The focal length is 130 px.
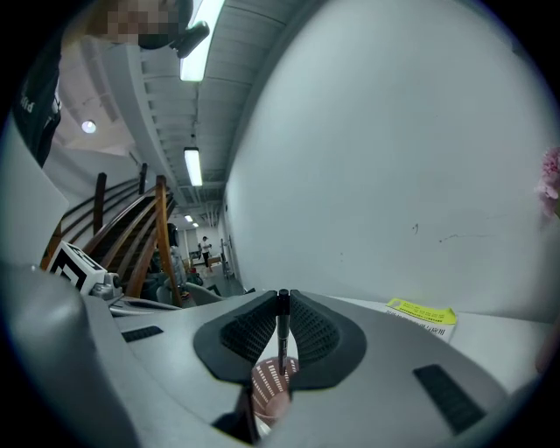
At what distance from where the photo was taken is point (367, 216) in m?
0.349

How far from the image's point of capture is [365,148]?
0.316m

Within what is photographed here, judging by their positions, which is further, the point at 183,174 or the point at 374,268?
the point at 183,174

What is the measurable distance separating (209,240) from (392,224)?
4445 mm

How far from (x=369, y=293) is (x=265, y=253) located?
87.9 centimetres

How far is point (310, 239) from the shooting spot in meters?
0.591

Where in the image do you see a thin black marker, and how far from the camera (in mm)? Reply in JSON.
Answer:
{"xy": [283, 329], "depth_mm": 105}

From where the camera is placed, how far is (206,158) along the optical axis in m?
2.189

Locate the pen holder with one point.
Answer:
(269, 383)

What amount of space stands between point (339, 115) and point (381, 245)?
0.447 m

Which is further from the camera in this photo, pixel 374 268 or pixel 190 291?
pixel 190 291

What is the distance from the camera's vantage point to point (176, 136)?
146.3 cm

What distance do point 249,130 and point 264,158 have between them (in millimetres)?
544

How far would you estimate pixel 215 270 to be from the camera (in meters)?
4.039

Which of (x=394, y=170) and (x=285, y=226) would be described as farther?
(x=285, y=226)

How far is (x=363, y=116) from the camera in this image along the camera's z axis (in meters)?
0.291

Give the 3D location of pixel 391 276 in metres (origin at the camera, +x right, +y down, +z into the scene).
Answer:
(0.308, 0.141, 0.294)

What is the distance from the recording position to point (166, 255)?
1969mm

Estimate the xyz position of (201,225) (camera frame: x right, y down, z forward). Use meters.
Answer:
(-2.544, -0.012, 3.838)
